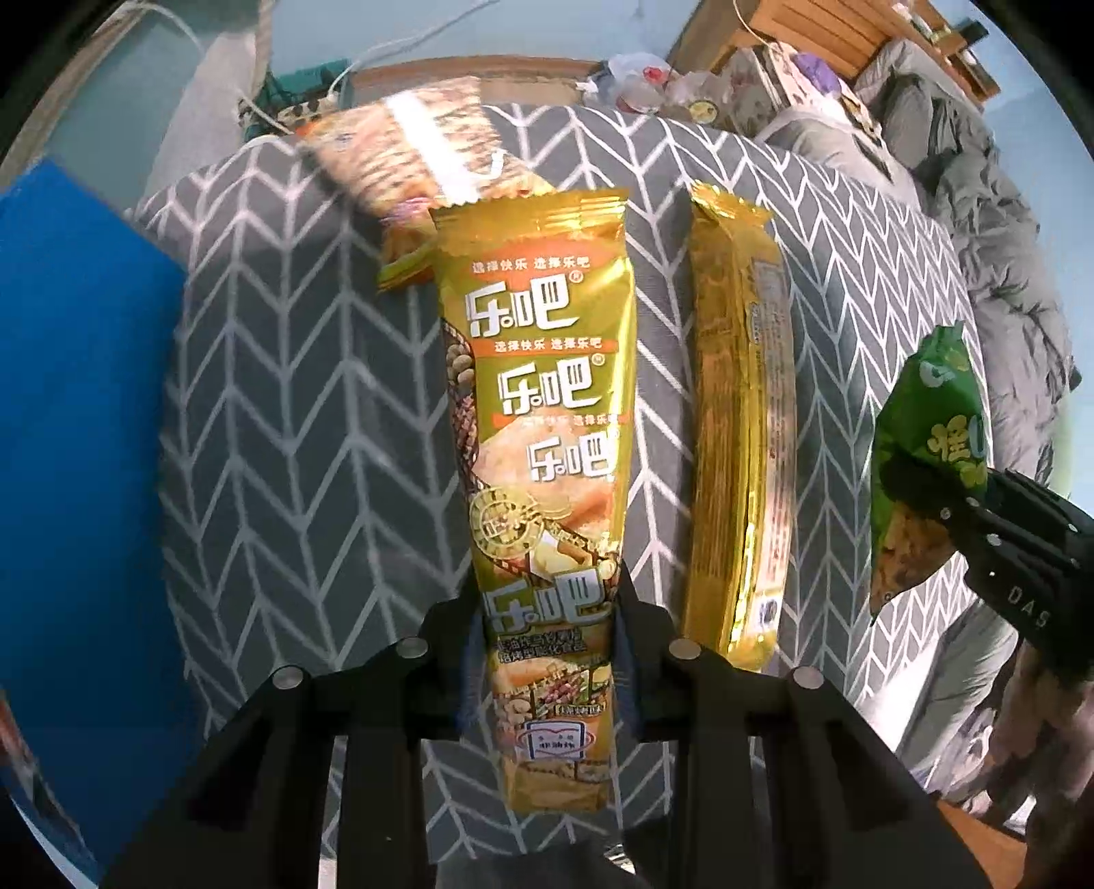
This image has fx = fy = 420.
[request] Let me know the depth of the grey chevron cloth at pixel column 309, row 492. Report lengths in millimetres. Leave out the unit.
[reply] 152
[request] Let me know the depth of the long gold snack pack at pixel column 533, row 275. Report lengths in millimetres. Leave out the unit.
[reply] 75
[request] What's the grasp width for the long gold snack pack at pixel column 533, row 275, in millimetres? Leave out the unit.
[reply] 33
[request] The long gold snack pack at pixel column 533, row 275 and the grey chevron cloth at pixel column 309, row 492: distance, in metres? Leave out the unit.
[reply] 0.130
